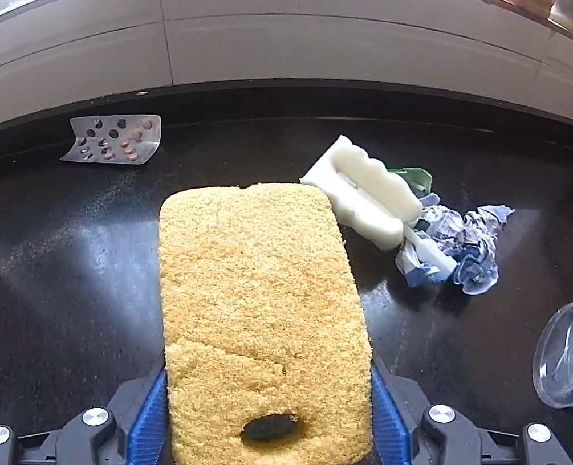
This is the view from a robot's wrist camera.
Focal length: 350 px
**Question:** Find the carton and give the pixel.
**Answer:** not in frame

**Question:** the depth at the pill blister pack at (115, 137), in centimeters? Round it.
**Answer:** 33 cm

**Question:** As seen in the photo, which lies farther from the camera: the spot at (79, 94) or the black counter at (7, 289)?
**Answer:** the spot at (79, 94)

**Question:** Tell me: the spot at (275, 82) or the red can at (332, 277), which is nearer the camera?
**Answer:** red can not visible

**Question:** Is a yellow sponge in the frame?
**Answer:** yes

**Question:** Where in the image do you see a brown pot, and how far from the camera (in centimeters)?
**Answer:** can't see any brown pot

